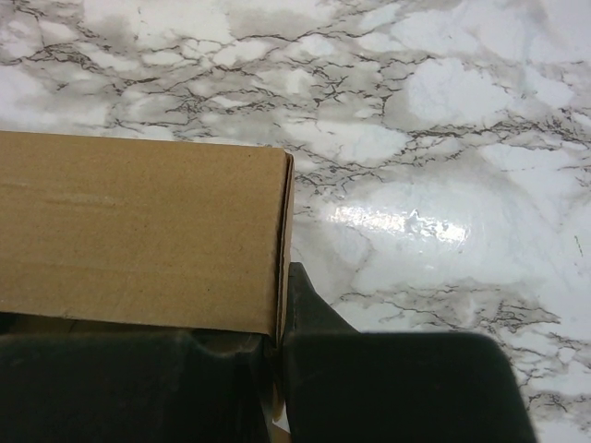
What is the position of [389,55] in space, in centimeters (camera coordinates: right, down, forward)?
(5.7, -10.5, 22.6)

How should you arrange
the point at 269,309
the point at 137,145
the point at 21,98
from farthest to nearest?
the point at 21,98, the point at 137,145, the point at 269,309

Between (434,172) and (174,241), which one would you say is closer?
(174,241)

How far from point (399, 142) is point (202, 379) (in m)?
0.207

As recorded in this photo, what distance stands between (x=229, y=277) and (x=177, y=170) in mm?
37

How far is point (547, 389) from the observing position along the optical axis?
220mm

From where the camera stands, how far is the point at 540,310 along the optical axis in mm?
222

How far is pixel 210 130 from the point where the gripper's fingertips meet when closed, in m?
0.116

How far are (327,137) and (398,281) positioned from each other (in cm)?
9.8

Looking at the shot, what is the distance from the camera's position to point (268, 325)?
0.257ft

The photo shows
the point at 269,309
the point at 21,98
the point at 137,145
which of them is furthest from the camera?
the point at 21,98

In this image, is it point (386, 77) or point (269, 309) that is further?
point (386, 77)

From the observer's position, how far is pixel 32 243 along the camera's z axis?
87 millimetres

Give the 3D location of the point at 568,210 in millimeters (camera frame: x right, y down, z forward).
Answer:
(170, -8, 225)

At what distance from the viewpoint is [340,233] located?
0.221 m

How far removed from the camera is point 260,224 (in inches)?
3.63

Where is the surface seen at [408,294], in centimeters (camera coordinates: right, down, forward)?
(6.7, 4.3, 22.0)

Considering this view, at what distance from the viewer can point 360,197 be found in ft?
0.728

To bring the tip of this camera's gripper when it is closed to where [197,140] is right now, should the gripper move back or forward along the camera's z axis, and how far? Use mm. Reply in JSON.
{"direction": "forward", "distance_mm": 72}

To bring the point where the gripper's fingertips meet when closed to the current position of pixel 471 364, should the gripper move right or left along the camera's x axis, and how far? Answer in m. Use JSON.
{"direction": "right", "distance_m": 0.022}

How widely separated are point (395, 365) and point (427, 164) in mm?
210

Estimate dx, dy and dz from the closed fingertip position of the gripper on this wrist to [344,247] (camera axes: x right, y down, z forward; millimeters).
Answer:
(34, -5, 71)

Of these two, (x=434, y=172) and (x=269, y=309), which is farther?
(x=434, y=172)

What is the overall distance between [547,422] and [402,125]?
202 millimetres

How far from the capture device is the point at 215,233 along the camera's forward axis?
9.0cm

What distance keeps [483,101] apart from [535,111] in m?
0.034

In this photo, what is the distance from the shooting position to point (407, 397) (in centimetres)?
3.0
